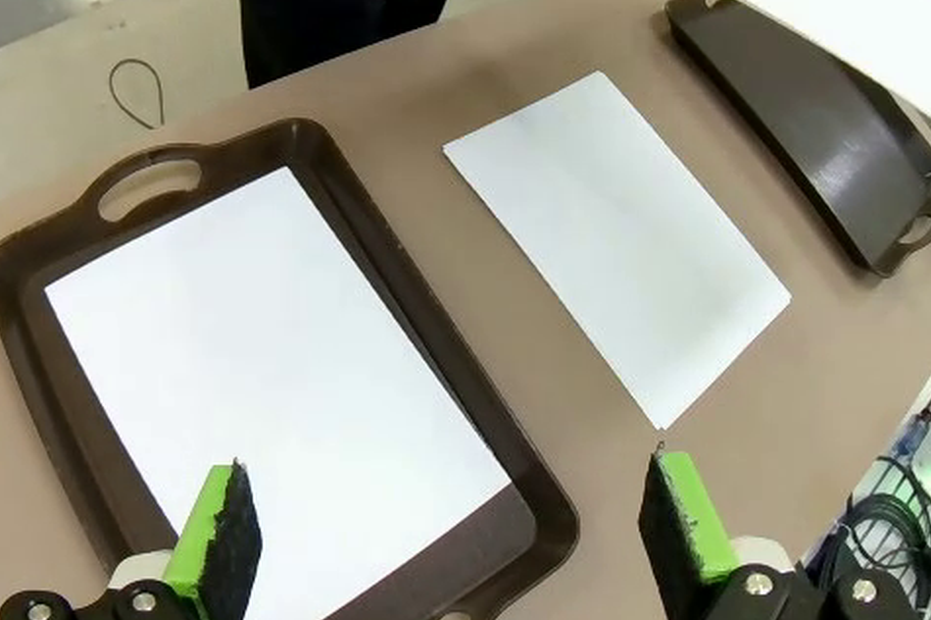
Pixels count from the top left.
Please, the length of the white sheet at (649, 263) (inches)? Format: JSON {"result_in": 11.7}
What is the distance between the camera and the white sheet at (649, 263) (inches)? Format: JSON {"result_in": 23.6}
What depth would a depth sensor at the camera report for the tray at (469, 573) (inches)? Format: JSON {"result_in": 17.7}
